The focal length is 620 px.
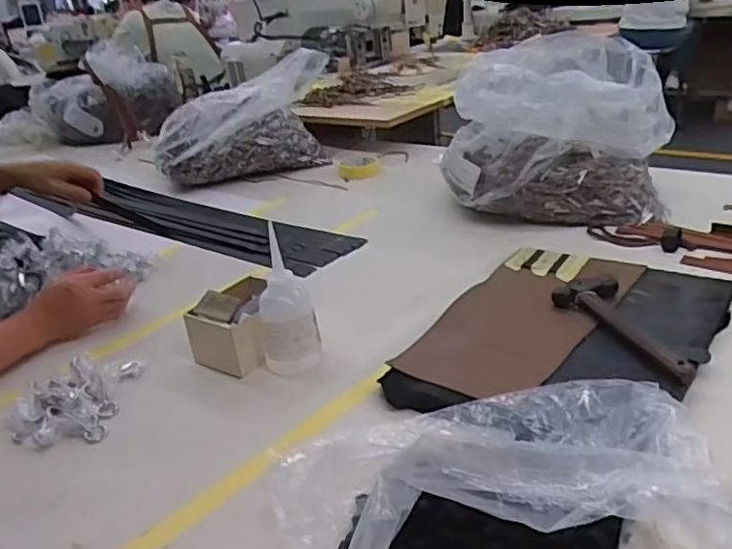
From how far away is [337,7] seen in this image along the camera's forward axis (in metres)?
2.111

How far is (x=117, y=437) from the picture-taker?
0.632 metres

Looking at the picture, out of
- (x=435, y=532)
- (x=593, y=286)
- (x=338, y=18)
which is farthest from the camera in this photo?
(x=338, y=18)

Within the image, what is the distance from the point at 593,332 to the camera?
26.45 inches

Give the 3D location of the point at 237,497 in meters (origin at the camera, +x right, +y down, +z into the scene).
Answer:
(-0.109, 0.189, 0.523)

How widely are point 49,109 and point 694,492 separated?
73.65 inches

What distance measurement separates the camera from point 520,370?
637mm

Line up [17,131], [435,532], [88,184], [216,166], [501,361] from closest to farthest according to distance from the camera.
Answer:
[435,532] → [501,361] → [88,184] → [216,166] → [17,131]

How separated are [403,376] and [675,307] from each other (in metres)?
0.324

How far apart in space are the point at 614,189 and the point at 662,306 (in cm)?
29.5

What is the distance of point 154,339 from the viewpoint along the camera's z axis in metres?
0.759

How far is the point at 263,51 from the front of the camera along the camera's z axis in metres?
2.136

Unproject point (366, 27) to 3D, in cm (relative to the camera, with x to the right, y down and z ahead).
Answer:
(0.3, -84.4, 212.2)

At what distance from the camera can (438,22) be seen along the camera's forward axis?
200.1 centimetres

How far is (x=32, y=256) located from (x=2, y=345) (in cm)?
13.0

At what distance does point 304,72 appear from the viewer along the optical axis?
4.711 ft

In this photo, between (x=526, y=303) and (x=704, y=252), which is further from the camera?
(x=704, y=252)

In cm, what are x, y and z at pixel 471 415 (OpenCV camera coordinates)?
(9.6, 12.9, 56.5)

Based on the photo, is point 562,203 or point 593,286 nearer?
point 593,286

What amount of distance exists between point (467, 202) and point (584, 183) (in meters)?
0.182

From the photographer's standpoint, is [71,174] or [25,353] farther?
[71,174]

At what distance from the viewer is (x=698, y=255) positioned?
2.755 feet

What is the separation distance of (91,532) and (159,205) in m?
0.611
